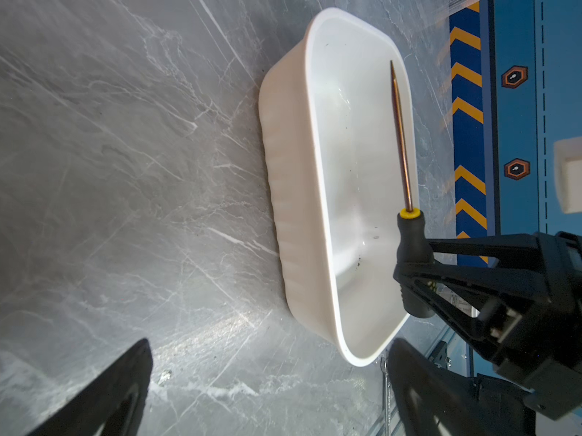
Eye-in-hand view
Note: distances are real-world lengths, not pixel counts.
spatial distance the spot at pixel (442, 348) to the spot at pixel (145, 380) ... 0.623 meters.
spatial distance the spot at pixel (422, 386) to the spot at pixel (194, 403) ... 0.151 meters.
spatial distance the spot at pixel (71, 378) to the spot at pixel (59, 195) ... 0.086 meters.
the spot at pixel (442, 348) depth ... 0.545 meters.
